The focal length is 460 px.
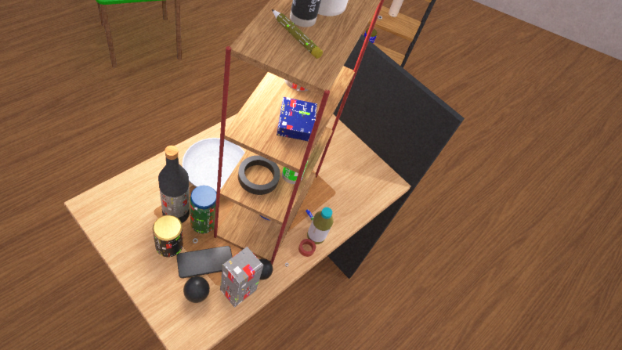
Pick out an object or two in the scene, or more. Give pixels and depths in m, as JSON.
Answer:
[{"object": "can", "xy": [168, 236], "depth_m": 1.157}, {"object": "phone", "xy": [203, 261], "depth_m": 1.244}, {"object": "ball", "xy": [196, 289], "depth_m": 1.142}]

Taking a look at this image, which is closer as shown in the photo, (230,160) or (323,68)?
(323,68)

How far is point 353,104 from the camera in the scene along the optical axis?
1.563m

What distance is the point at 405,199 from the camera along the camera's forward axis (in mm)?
1607

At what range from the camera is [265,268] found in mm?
1221

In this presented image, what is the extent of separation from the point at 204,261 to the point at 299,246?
272mm

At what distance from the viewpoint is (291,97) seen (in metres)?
1.029

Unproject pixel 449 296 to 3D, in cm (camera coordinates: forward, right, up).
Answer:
(225.9, 67.6, -59.4)

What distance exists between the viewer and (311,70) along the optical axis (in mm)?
760

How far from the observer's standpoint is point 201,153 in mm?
1430

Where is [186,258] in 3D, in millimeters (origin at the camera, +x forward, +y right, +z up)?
(1240, -339, -228)

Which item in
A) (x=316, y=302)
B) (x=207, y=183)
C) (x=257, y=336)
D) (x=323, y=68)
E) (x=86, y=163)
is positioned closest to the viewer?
(x=323, y=68)

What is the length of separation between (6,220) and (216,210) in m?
1.412

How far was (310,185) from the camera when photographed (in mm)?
1452

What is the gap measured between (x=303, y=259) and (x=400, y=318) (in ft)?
3.362

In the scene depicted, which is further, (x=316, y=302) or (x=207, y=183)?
(x=316, y=302)

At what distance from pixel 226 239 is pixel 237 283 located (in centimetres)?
23.9

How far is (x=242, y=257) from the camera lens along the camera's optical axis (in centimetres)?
110.1
